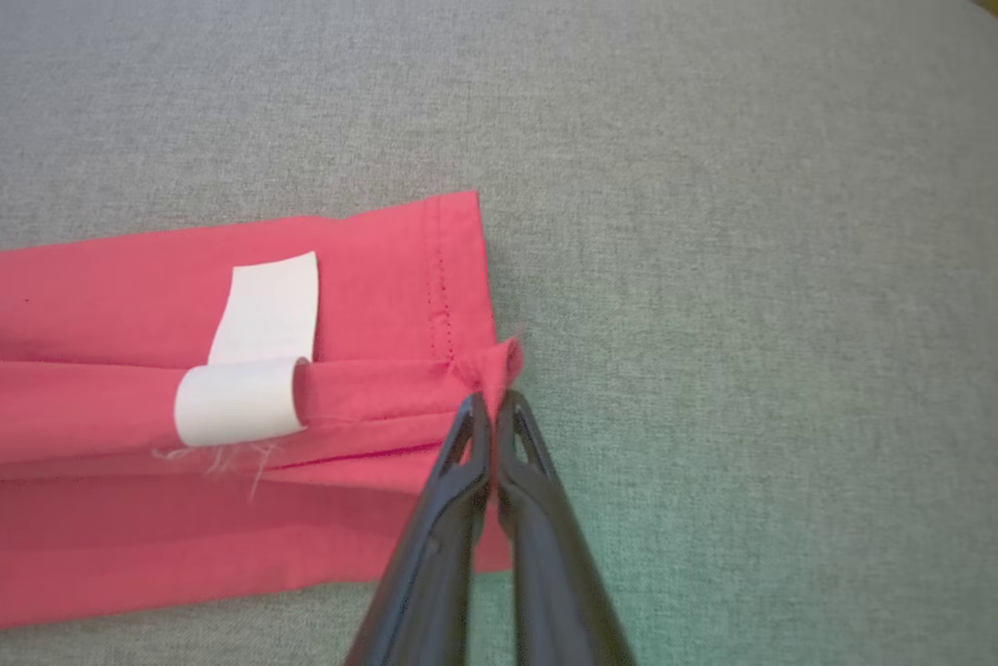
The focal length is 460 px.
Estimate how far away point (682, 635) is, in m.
0.127
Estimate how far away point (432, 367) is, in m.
0.120
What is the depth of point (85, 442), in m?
0.106
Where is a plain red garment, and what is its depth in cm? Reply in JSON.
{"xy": [69, 519], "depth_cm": 12.7}
